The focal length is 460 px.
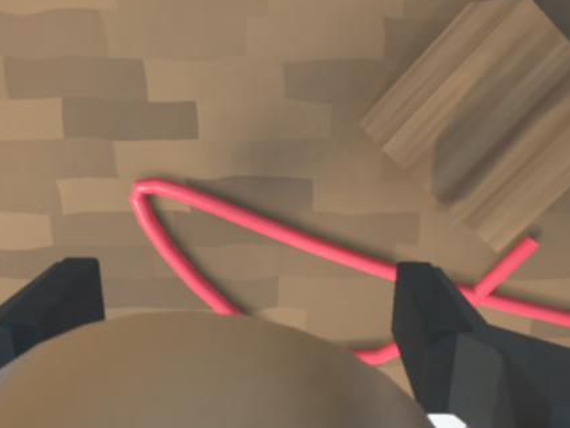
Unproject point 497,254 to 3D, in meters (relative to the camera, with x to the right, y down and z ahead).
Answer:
(0.081, 0.015, 0.176)

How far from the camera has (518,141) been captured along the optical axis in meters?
0.123

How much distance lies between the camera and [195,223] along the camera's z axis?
16.8 centimetres

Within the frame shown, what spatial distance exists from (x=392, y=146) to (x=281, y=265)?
0.072 metres

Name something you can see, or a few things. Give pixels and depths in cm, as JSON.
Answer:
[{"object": "block", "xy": [498, 117], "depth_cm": 12.0}]

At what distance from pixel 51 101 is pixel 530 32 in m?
0.145

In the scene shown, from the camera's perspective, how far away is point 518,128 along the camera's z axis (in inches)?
4.78

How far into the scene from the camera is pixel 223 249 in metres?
0.172

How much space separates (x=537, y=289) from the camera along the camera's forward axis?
0.182m

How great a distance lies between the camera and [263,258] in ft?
0.572

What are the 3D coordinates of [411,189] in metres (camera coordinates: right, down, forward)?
(0.046, -0.009, 0.165)

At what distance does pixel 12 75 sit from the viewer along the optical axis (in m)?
0.147

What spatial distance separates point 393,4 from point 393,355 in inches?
5.14

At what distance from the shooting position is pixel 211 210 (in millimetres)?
161
